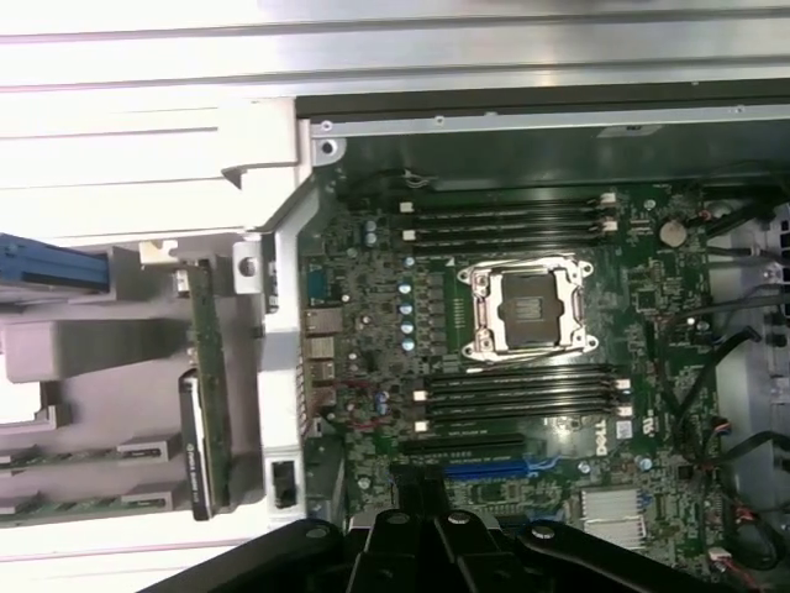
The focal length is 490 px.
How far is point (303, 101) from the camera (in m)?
0.212
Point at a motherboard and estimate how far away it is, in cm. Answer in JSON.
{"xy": [484, 326], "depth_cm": 35.9}
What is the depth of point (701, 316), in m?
0.365
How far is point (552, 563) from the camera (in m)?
0.094
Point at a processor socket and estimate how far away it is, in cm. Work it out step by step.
Position in the image: (527, 299)
Edge pixels: (524, 260), (530, 358)
Span in pixels = sqrt((530 - 524)^2 + (358 - 260)^2) = 98 px
Real span: about 7.3 cm
Distance = focal length * real span / span in pixels = 490 * 7.3 / 98 = 36.5 cm
